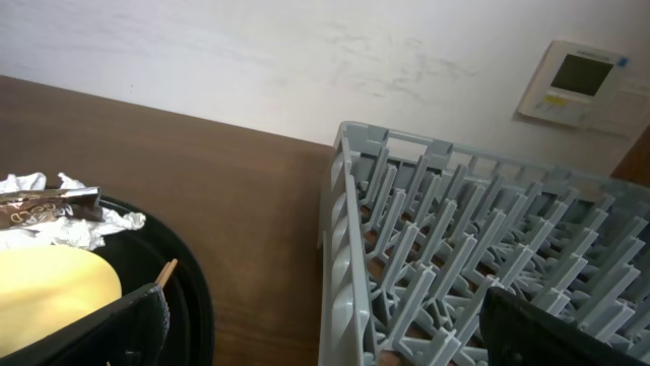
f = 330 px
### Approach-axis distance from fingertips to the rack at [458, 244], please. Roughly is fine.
Still 17 centimeters.

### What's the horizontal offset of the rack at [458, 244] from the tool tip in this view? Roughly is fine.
For the rack at [458, 244]: 12 centimeters right.

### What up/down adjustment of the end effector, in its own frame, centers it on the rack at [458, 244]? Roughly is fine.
You'd move 10 centimeters down.

